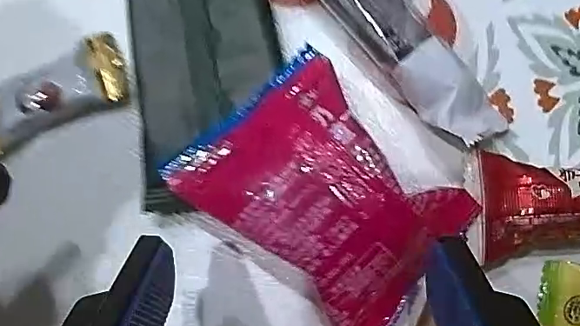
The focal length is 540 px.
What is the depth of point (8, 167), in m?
0.166
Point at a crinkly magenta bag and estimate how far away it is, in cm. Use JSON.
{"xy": [294, 176], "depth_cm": 13.5}
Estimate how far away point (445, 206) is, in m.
0.142
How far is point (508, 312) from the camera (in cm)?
8.9
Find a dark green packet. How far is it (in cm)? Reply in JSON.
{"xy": [203, 38], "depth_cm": 16.5}
